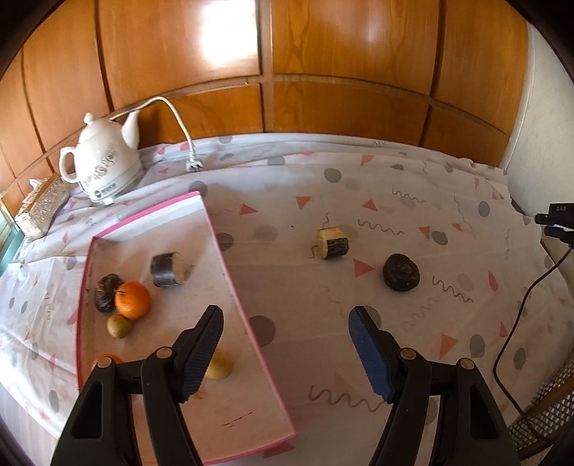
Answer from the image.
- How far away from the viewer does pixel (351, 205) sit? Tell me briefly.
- About 312 millimetres from the camera.
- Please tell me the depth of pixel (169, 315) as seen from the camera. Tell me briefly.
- It's 191 millimetres away.
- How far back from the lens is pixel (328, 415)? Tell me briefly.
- Roughly 137 millimetres from the viewpoint.
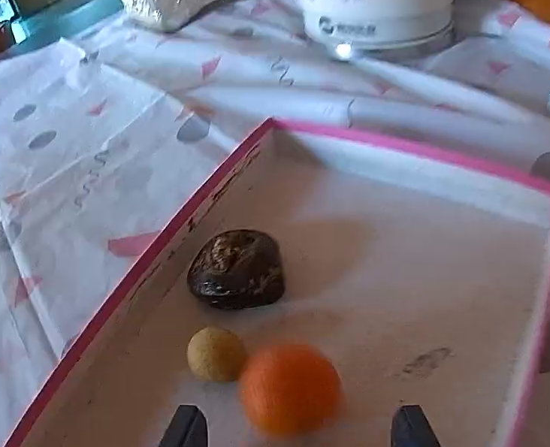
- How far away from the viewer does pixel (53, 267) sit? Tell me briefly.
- About 283 millimetres from the camera.
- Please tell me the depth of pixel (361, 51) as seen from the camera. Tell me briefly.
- It's 396 millimetres away.
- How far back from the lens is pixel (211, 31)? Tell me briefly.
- Roughly 507 millimetres from the viewpoint.
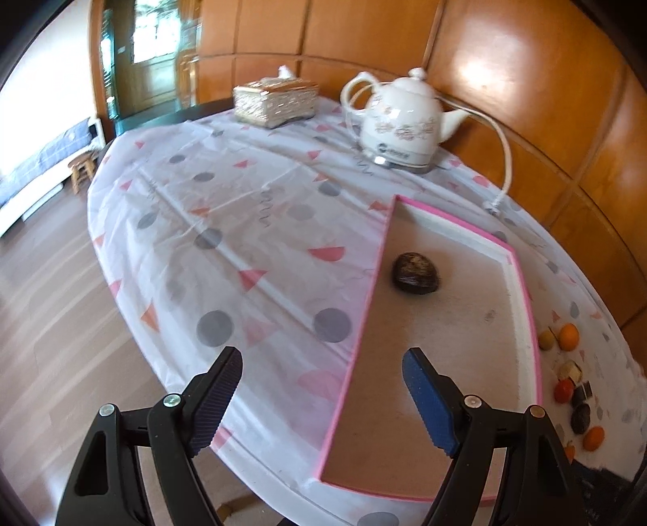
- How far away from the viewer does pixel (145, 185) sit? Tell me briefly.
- About 281 millimetres from the camera.
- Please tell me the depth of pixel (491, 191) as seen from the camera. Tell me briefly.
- It's 393 millimetres away.
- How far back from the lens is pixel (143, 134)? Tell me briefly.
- Roughly 364 millimetres from the viewpoint.
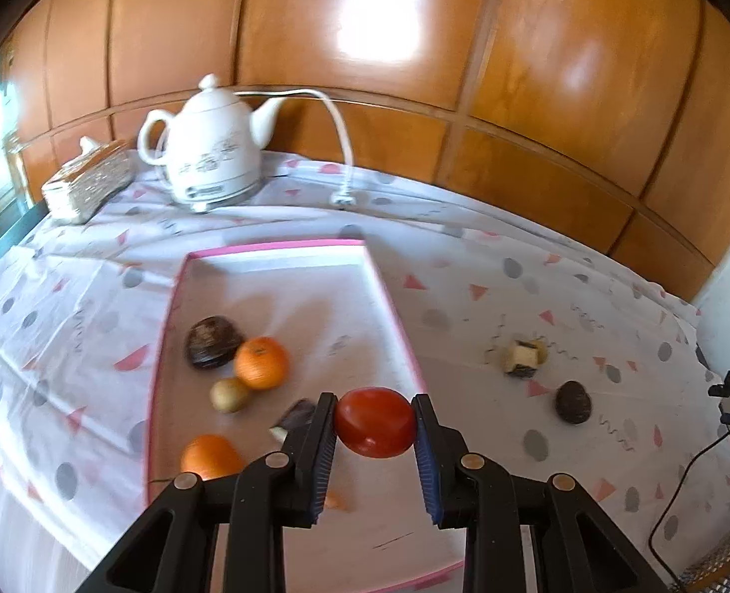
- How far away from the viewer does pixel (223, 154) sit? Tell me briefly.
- About 348 millimetres from the camera.
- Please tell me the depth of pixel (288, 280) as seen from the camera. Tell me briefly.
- It's 299 millimetres away.
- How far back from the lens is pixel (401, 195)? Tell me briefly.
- Roughly 473 millimetres from the viewpoint.
